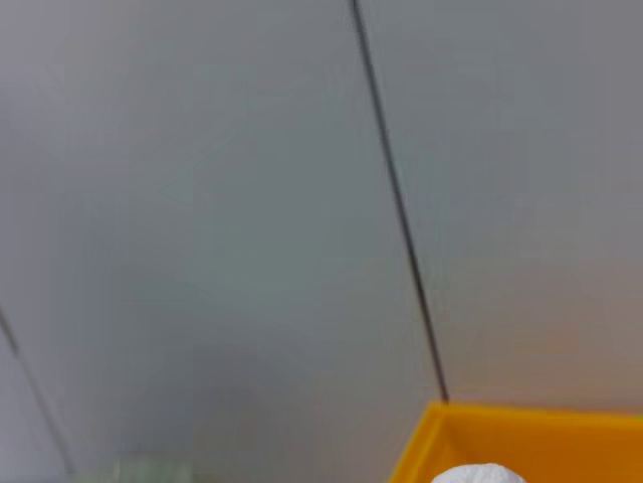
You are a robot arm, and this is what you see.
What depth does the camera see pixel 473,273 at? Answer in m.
0.380 metres
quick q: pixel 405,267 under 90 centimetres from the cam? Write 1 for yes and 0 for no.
1
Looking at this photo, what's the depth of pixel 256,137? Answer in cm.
38.6 centimetres
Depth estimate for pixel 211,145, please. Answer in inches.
15.7 inches
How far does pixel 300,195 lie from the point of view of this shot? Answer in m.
0.393 metres
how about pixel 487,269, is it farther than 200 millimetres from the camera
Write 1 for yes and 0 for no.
1
